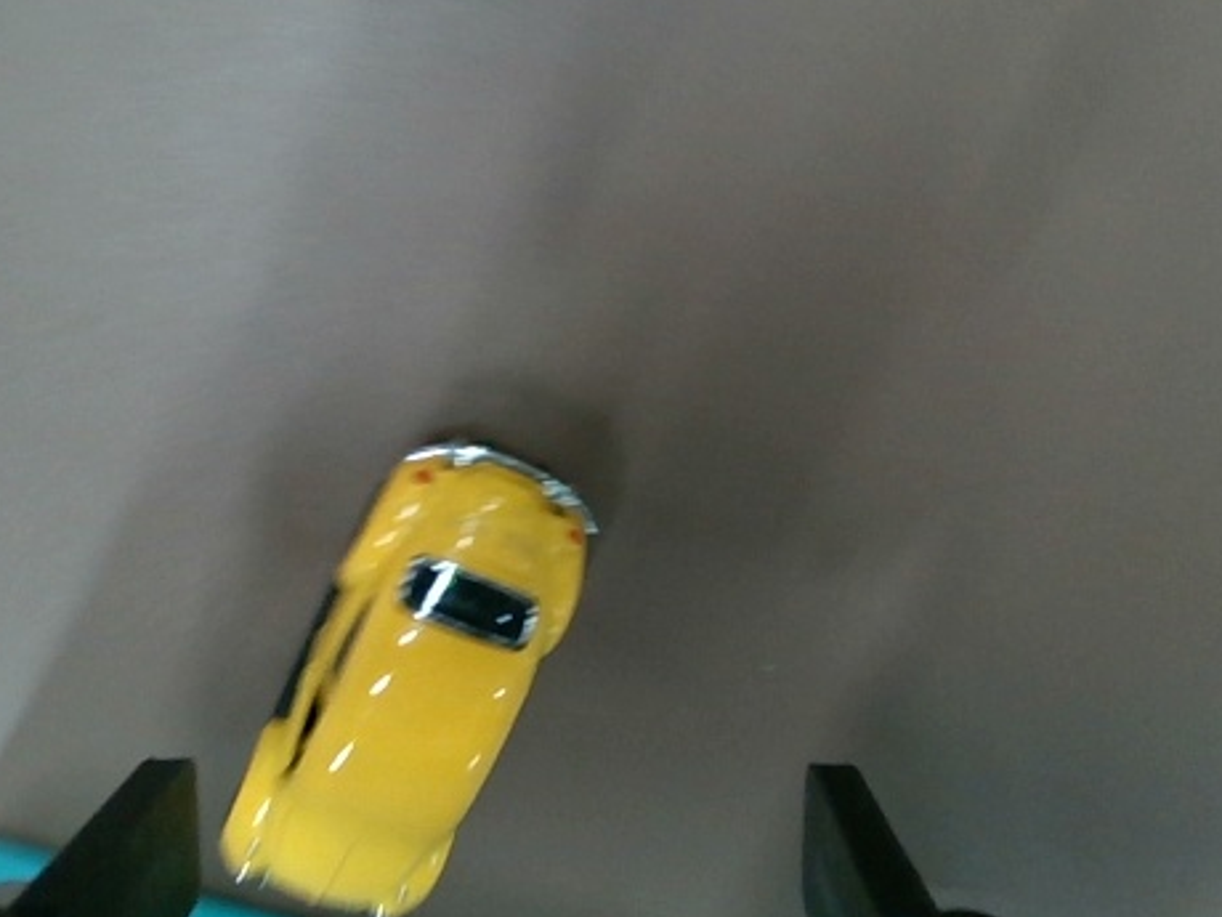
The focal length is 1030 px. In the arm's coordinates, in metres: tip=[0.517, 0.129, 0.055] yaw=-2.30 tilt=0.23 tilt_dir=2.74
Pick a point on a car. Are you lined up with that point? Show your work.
Car: at (415, 684)
Going straight down, the gripper lands at: (501, 686)
Gap right in the picture ≈ -0.015 m
Gap up in the picture ≈ 0.002 m
Picture right, in the arm's axes = (cos(yaw), sin(yaw)) = (cos(-2.30), sin(-2.30)) = (-0.666, -0.746)
Picture up, in the arm's axes = (-sin(yaw), cos(yaw)) = (0.746, -0.666)
Move = gap right * picture right + gap up * picture up = -0.015 * (-0.666, -0.746) + 0.002 * (0.746, -0.666) = (0.011, 0.010) m
Target = tip + move = (0.517, 0.129) + (0.011, 0.010) = (0.528, 0.139) m
Length of the move = sqrt(0.011^2 + 0.010^2) = 0.015 m
Lined up (within 0.02 m)? 0.015 < 0.02, so yes
